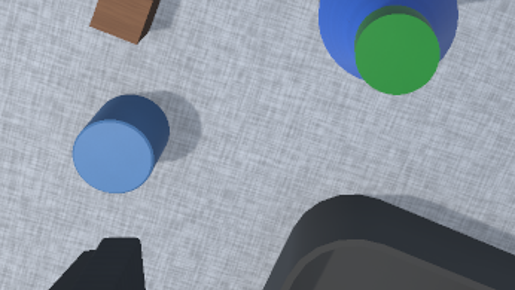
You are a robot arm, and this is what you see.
What is the separation between the fingertips and the cylinder?
1) 113.7 centimetres 2) 33.5 centimetres 3) 61.7 centimetres 4) 18.2 centimetres
2

Lateral shift needed to align the end effector with the block seen at (127, 8)?
1) 13.7 centimetres to the right 2) 13.7 centimetres to the left
2

Checking: how far is the block seen at (127, 8) from my camera right now?
1) 83.1 centimetres 2) 39.7 centimetres
2

Tell the distance of the fingers tips to the bottle.
1) 17.9 centimetres 2) 12.1 centimetres
1

